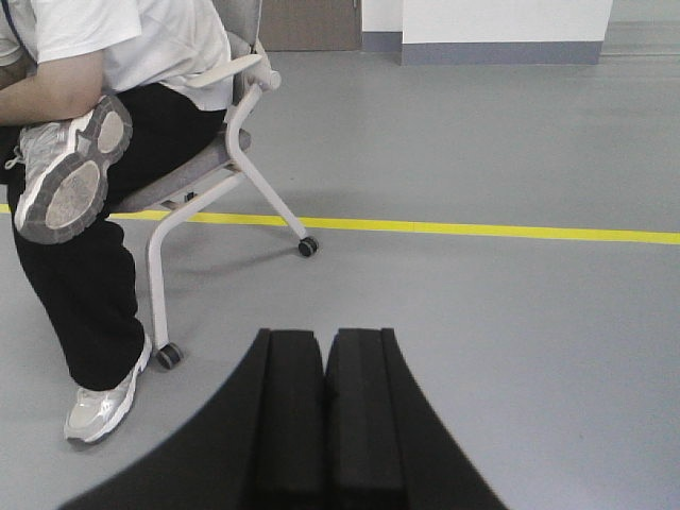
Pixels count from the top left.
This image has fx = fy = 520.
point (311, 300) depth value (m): 1.37
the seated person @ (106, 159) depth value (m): 0.89
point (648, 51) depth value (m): 2.70
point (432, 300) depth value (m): 1.34
